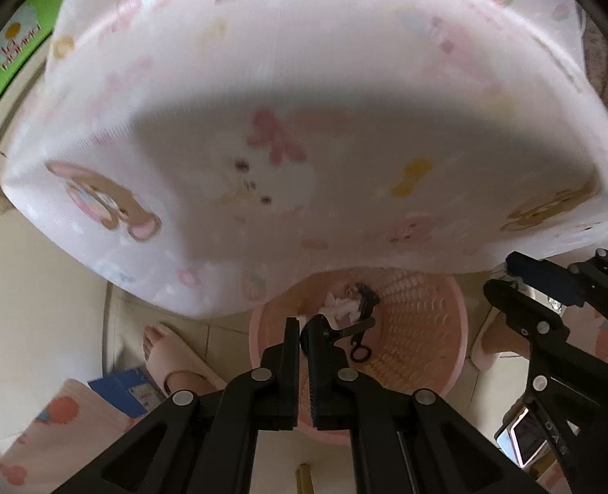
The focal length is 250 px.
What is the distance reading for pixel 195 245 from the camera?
0.575 ft

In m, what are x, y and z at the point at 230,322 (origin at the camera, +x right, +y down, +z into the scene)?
(-0.140, 0.142, 0.451)

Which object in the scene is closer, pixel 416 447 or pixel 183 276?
pixel 416 447

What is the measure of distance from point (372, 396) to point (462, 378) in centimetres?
53.6

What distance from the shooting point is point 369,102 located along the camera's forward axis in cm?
5.9

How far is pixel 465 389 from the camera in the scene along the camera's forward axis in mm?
409

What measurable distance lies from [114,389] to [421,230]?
1.780 feet

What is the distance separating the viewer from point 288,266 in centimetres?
23.3

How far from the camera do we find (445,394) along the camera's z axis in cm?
21.7

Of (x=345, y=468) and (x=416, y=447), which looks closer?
(x=416, y=447)

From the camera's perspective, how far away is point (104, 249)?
0.139 meters

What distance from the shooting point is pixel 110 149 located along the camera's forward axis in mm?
69

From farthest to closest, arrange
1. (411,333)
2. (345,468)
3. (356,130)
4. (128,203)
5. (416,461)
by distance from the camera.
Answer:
1. (345,468)
2. (411,333)
3. (128,203)
4. (356,130)
5. (416,461)

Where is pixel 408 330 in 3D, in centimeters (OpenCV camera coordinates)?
(16.5, 12.9, 35.7)

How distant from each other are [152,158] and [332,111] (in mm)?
69

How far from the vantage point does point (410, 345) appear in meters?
0.338

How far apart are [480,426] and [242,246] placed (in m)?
0.687
